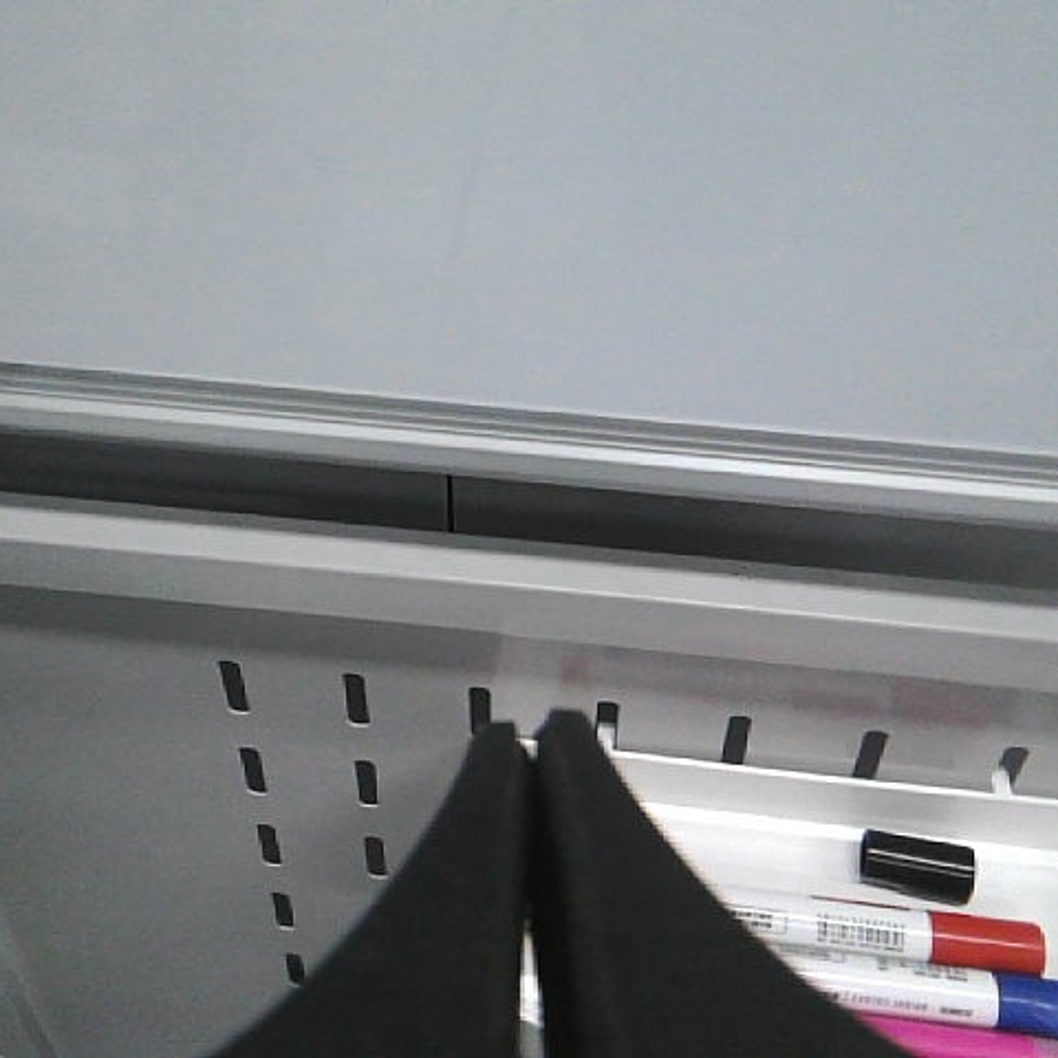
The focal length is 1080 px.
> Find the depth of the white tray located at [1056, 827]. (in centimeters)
Maybe 34.6 centimeters.
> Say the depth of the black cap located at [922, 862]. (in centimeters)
33.8 centimeters, roughly.
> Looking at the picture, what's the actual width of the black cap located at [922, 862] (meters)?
0.017 meters
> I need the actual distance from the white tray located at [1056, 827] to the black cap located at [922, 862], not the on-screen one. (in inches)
1.8 inches
